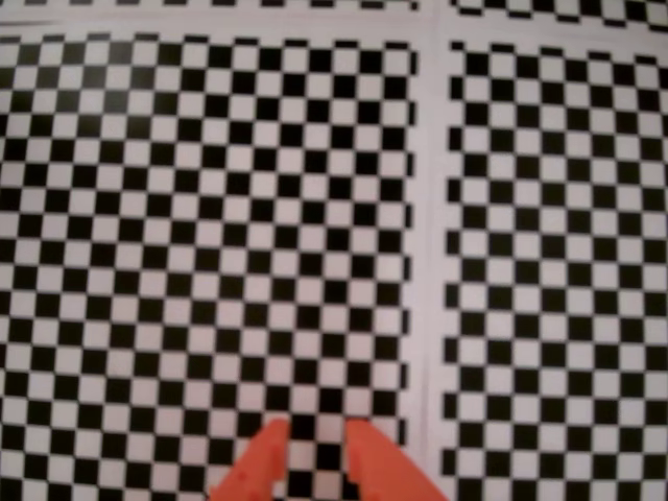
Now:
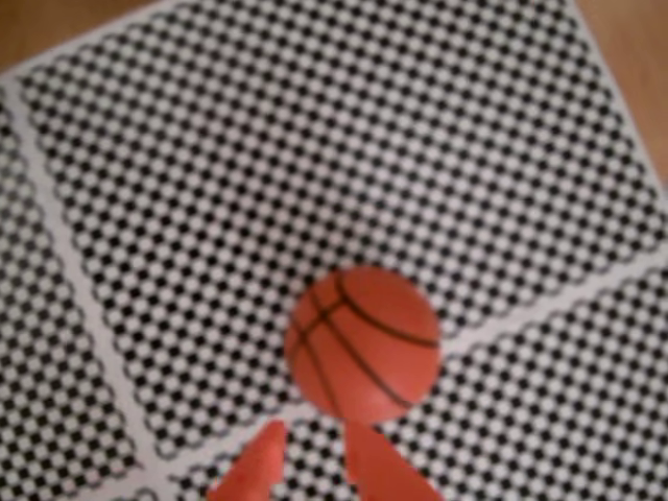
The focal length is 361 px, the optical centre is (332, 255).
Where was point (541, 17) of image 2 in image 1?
out of view
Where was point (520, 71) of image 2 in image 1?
out of view
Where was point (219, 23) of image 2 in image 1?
out of view
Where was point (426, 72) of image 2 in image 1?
out of view
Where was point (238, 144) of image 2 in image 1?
out of view
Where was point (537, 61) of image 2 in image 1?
out of view
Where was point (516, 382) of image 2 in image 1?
out of view
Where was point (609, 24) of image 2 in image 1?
out of view
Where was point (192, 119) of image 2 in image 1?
out of view
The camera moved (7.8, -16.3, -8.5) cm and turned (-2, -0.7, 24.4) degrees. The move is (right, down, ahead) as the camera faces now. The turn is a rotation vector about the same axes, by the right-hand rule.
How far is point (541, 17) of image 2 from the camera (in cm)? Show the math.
In image 1: out of view, so can't triangulate
Depth by eye ≈ 20.1 cm
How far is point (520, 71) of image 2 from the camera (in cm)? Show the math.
In image 1: out of view, so can't triangulate
Depth by eye ≈ 19.9 cm
